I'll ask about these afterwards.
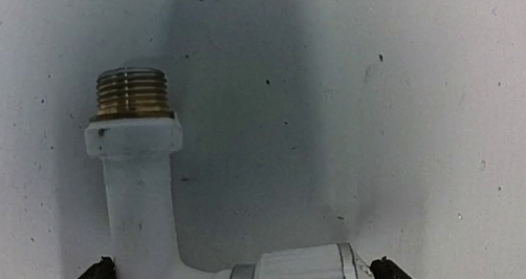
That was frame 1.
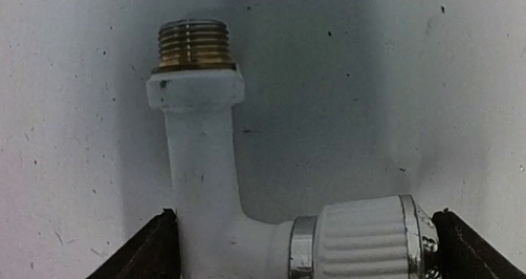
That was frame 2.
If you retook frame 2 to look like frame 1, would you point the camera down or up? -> up
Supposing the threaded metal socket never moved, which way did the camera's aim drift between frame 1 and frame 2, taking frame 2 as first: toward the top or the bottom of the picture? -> the top
